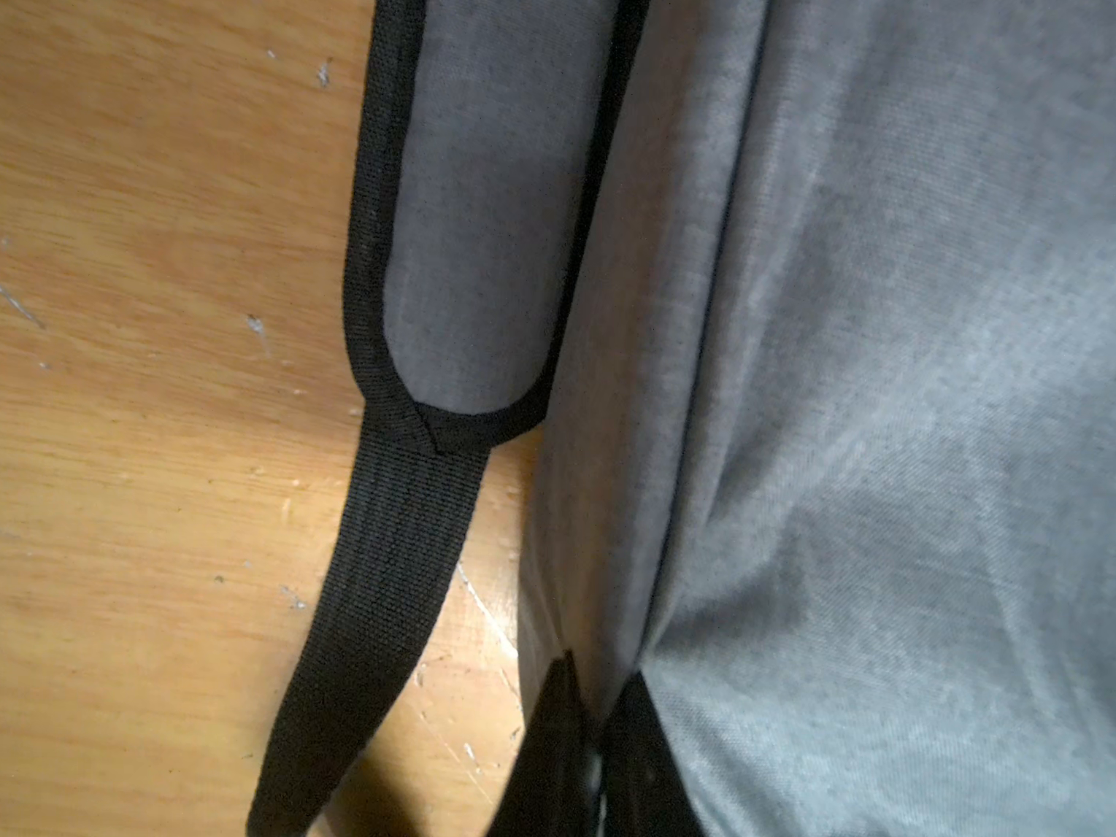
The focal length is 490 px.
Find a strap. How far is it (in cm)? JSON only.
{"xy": [409, 508], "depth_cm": 13.4}
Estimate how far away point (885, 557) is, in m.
0.087
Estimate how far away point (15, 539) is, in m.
0.126
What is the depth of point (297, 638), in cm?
13.9
